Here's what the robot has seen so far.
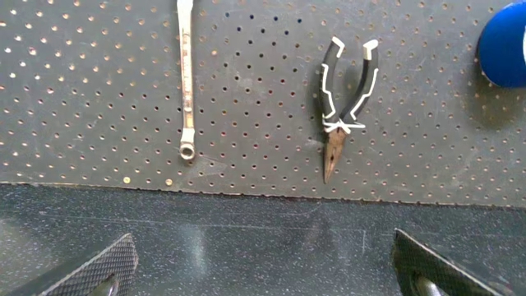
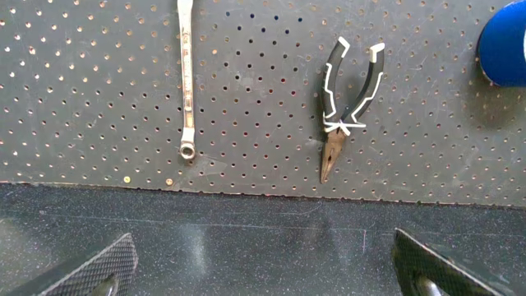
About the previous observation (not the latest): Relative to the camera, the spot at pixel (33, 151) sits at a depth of 31.4 centimetres.
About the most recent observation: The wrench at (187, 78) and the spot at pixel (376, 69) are 19.7 centimetres apart.
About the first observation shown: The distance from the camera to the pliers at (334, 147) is 31.3 centimetres.
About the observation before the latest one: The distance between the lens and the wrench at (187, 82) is 28.8 centimetres.
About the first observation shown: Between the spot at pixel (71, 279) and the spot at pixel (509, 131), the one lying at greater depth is the spot at pixel (509, 131).
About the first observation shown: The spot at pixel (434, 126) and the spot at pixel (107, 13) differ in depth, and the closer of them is the spot at pixel (107, 13).
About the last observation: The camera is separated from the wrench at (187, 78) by 28.7 centimetres.
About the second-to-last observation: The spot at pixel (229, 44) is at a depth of 28.7 centimetres.
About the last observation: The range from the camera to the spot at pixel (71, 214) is 28.9 centimetres.
